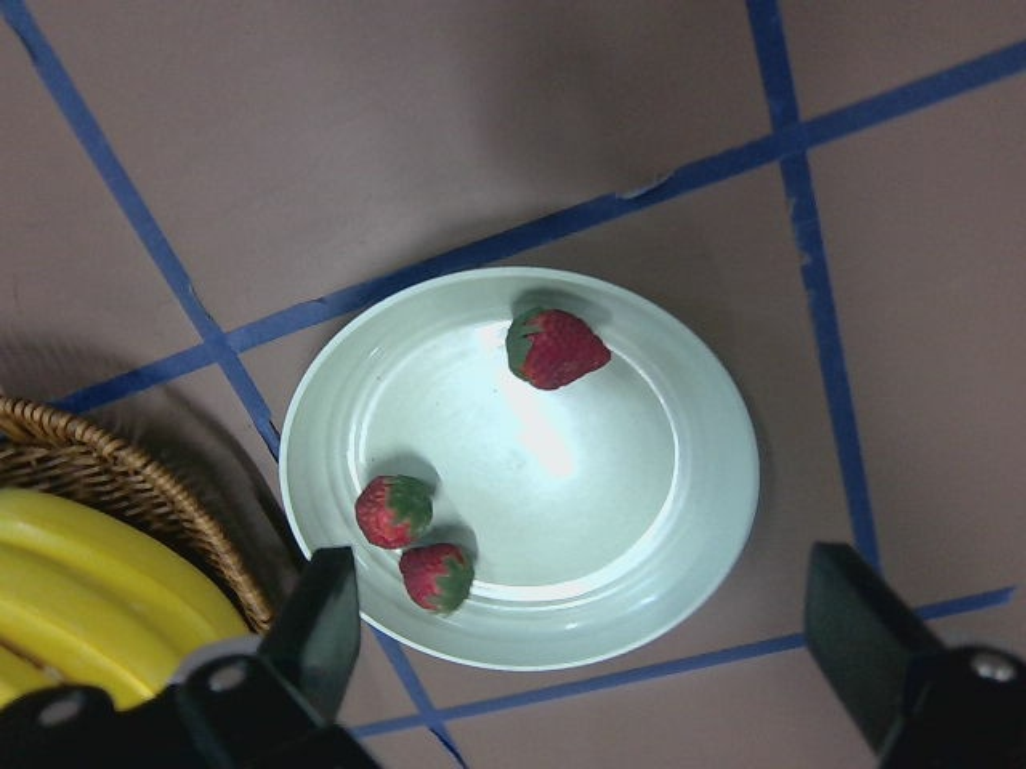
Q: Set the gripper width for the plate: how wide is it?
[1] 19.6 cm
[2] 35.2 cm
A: 1
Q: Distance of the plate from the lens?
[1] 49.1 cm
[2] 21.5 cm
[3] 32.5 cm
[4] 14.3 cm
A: 3
